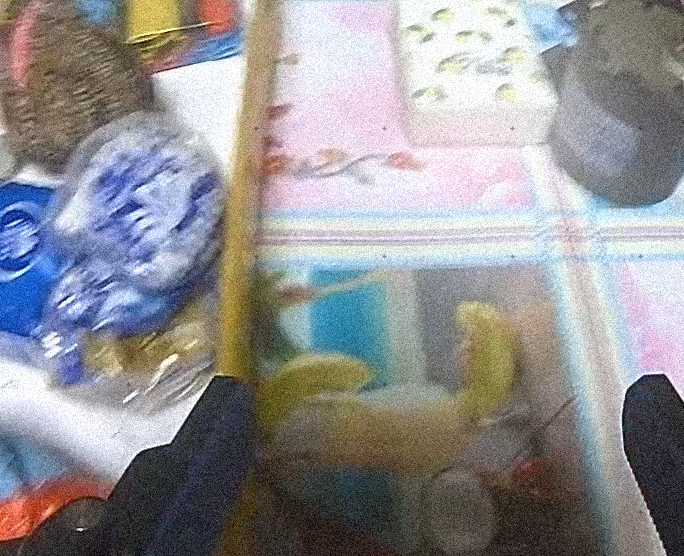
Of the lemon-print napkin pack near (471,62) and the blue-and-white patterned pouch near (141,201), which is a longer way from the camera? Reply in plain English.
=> The farther one is the lemon-print napkin pack.
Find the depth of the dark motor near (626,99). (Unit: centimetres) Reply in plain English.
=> The depth is 18.0cm.
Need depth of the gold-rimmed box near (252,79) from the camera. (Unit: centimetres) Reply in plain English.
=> Somewhere near 20.4cm.
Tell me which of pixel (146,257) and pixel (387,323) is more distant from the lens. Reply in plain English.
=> Pixel (387,323), by depth.
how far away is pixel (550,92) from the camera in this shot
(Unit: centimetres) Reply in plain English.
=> Depth: 21.4cm.
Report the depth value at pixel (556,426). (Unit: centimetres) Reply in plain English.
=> Close to 17.4cm.
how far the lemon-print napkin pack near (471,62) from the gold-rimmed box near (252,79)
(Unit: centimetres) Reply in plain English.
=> About 7.9cm, straight-line.
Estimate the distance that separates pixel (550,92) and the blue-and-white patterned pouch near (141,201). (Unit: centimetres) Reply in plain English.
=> Roughly 14.5cm.
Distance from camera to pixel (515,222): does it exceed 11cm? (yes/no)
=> Yes.
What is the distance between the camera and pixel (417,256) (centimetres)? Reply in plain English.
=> 20.4cm or so.
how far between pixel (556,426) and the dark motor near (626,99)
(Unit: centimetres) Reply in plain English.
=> My estimate is 10.3cm.
